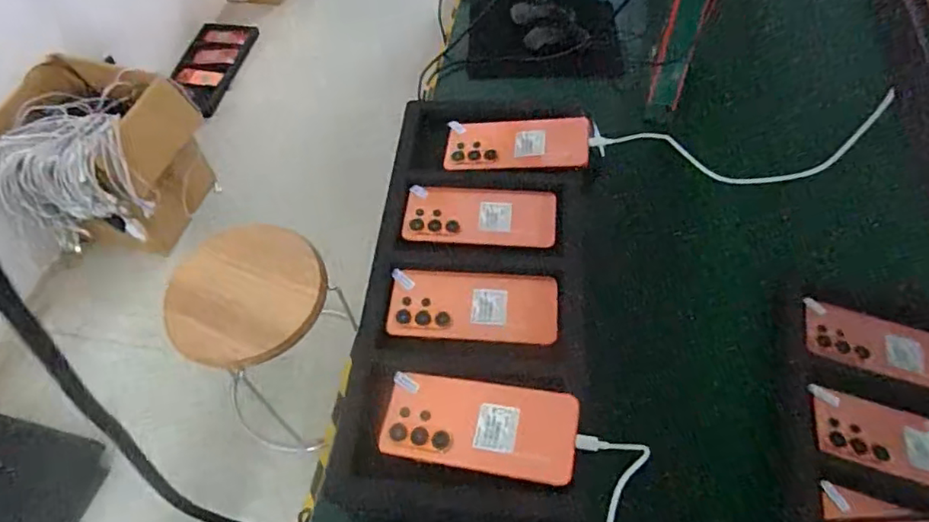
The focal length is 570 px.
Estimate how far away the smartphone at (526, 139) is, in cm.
67.9
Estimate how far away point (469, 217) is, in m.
0.633
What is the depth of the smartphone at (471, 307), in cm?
58.0
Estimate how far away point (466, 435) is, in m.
0.499
